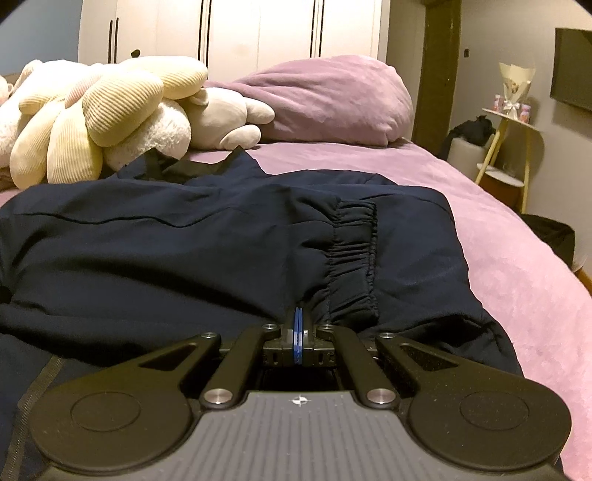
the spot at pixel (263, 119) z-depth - 0.554 m
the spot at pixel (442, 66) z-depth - 2.290 m
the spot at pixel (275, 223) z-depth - 0.176 m
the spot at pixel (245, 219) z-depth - 0.177 m
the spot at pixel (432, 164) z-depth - 0.501 m
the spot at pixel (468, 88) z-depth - 1.926 m
